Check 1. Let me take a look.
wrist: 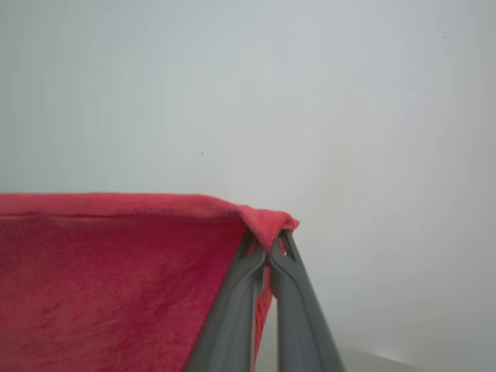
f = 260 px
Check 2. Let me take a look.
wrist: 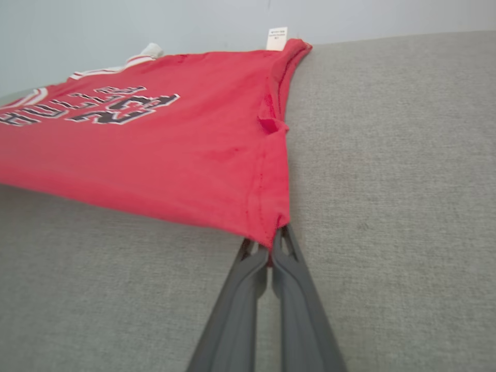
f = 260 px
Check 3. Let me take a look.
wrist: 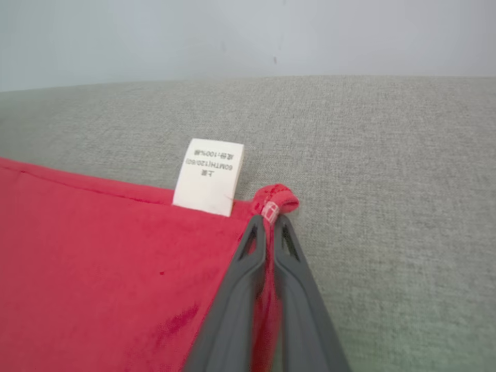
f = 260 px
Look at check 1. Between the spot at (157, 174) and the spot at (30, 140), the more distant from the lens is the spot at (30, 140).
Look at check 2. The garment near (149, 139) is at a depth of 21.2 centimetres.
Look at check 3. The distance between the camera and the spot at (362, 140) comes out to 13.4 centimetres.
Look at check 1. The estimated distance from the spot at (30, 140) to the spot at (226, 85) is 65.7 centimetres.
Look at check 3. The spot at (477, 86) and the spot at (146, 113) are 23.8 centimetres apart.
